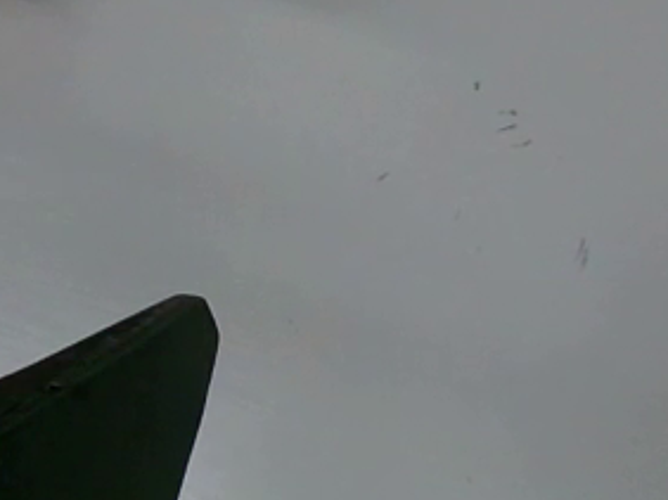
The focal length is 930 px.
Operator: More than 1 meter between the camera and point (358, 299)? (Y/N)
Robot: N
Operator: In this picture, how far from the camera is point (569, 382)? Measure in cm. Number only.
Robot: 46.3
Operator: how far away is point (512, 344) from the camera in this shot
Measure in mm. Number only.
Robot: 471
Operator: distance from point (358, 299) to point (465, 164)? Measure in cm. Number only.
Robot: 10.2
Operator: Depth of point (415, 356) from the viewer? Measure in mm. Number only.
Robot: 468
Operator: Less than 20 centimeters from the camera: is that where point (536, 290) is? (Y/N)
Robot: N
